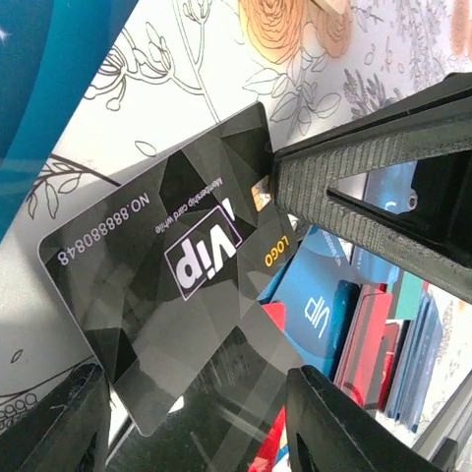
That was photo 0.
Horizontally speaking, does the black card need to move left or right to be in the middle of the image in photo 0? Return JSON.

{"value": "right"}

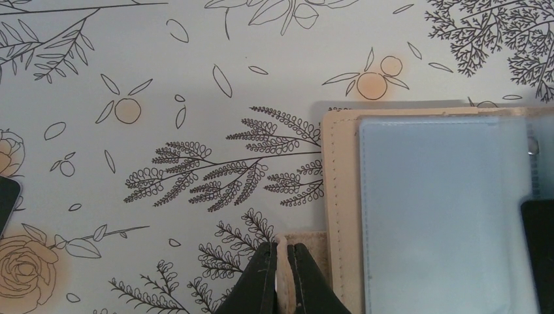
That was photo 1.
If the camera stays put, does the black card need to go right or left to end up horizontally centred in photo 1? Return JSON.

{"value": "left"}

